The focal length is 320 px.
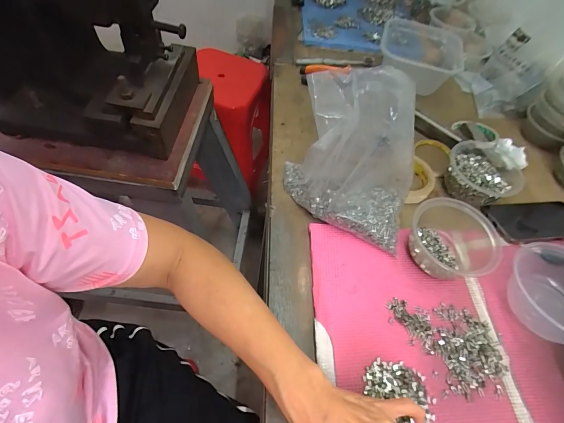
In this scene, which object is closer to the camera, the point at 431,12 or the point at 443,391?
the point at 443,391

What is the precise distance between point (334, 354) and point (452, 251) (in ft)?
0.777

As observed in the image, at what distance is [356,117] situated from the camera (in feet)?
1.295

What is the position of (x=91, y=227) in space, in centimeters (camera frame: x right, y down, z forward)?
(-15.7, 1.3, 26.3)

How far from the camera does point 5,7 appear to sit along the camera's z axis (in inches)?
16.88

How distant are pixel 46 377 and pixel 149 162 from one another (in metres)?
0.379

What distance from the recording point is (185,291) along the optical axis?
1.118 feet

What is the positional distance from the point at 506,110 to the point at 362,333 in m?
0.601

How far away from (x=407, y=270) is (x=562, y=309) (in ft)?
0.654

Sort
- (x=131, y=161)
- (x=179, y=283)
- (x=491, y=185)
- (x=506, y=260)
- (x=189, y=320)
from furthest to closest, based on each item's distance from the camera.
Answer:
(x=189, y=320)
(x=131, y=161)
(x=491, y=185)
(x=506, y=260)
(x=179, y=283)

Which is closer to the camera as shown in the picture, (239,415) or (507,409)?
(507,409)

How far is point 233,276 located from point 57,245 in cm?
17.0

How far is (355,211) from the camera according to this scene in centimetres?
44.8

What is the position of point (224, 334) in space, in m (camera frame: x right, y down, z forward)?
(-0.059, 0.127, 0.329)

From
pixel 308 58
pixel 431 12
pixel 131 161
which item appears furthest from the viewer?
pixel 431 12

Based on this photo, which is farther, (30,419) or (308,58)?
(308,58)

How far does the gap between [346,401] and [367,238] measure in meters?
0.216

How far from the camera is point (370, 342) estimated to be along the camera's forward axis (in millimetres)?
389

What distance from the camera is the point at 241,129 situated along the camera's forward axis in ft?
3.465

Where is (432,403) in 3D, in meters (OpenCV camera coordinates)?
(0.169, 0.215, 0.359)

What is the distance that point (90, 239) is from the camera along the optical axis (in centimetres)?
26.1

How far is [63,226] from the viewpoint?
240 mm

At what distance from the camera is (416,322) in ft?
1.326
